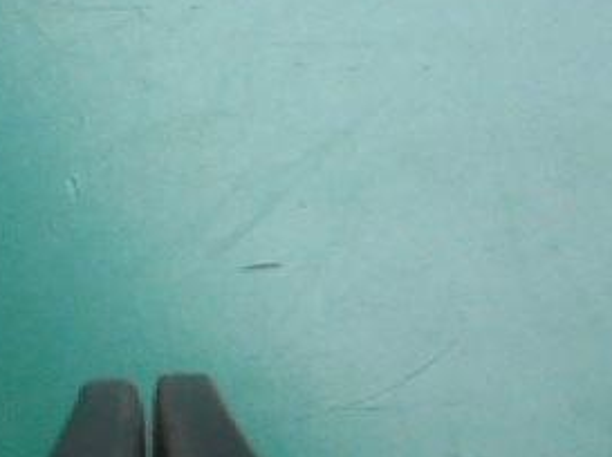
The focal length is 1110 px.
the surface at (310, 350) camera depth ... 11 in.
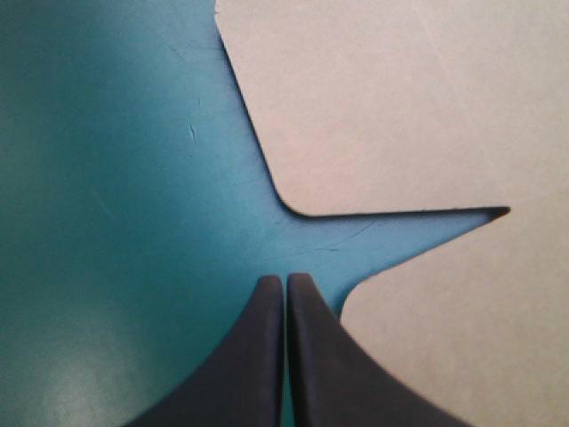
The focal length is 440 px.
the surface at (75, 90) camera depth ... 9 in.
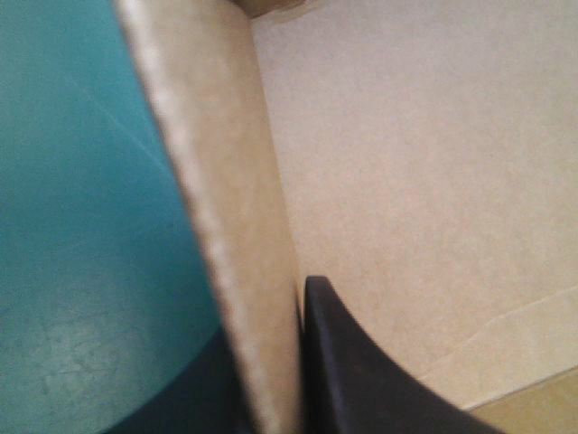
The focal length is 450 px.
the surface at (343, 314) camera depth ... 4 in.
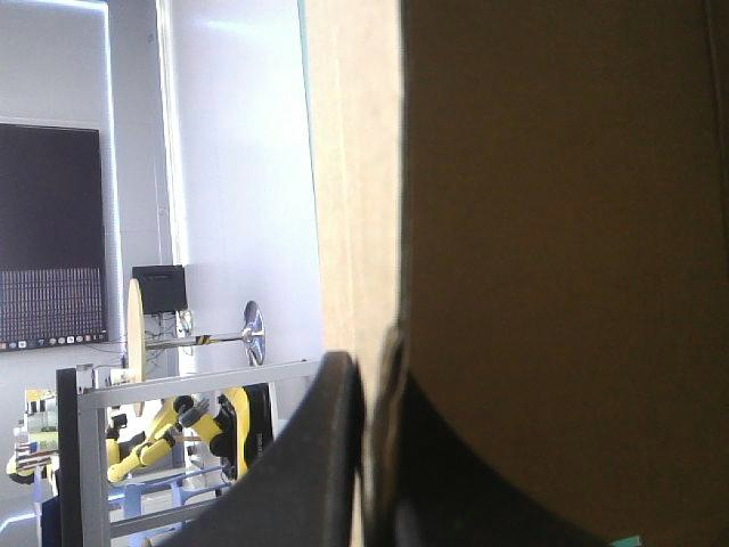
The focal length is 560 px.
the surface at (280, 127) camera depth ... 115 in.
